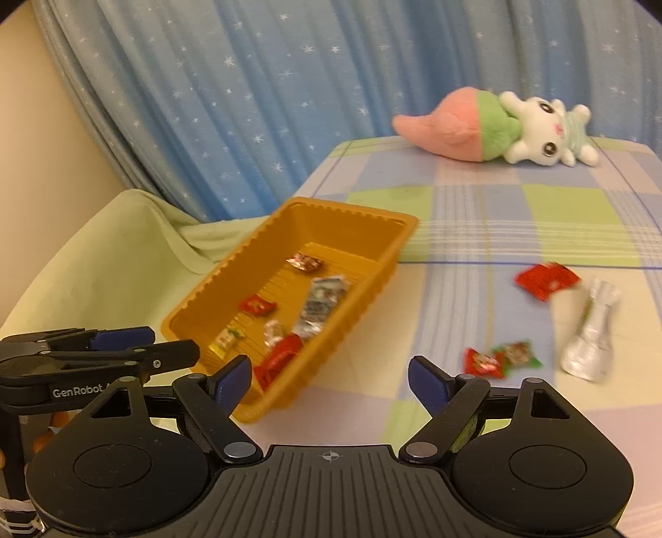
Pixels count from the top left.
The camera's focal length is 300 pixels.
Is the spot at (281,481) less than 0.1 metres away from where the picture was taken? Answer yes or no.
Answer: yes
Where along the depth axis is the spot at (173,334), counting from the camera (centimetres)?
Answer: ~33.1 centimetres
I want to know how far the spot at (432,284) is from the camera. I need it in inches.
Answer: ~13.5 inches
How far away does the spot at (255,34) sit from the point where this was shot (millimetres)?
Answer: ~592 millimetres
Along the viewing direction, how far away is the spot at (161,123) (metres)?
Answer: ~0.949 metres
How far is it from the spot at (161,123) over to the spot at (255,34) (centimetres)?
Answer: ~58.2 centimetres
